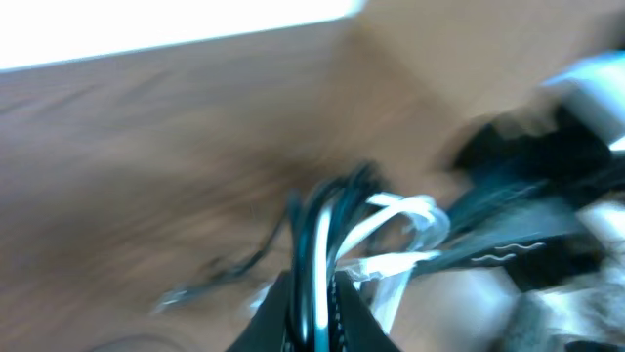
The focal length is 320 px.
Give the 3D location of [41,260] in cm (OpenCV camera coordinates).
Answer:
(-27.9, 8.6, 32.0)

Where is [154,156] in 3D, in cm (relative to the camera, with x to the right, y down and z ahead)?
(-22.1, -2.7, 43.5)

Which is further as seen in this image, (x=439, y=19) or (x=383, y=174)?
(x=439, y=19)

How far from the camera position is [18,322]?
0.944ft

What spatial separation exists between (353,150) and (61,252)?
453mm

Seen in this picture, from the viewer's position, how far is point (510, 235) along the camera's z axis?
0.510ft

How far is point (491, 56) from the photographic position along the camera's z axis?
0.748 metres

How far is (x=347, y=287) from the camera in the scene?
0.256 feet

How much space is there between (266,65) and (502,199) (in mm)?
575

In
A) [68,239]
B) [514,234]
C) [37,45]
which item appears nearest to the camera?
[514,234]

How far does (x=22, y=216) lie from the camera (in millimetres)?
336

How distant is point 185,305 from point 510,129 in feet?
1.141

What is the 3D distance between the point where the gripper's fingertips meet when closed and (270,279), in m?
0.324

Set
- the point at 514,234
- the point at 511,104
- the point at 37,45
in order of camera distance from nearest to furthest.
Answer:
the point at 514,234, the point at 37,45, the point at 511,104

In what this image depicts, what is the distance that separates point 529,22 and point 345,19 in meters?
0.461

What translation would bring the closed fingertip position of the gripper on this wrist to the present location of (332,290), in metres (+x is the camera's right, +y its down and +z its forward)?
(0.005, -0.005, -0.015)

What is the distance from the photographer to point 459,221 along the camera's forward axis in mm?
161

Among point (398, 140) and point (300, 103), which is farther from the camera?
point (398, 140)

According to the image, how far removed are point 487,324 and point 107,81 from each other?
2.271 feet

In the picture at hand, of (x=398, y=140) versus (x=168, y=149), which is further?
(x=398, y=140)

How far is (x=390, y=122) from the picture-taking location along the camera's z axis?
701mm

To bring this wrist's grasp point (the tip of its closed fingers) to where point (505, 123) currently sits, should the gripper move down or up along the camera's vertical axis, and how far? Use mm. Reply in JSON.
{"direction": "up", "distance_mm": 64}

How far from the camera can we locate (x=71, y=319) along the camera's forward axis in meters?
0.303

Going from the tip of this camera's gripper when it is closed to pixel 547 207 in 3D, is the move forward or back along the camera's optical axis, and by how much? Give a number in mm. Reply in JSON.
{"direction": "forward", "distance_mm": 65}

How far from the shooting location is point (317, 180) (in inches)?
20.61

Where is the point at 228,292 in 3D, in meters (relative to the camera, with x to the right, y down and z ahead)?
(-0.102, 0.137, 0.371)

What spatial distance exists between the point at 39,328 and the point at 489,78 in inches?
36.19
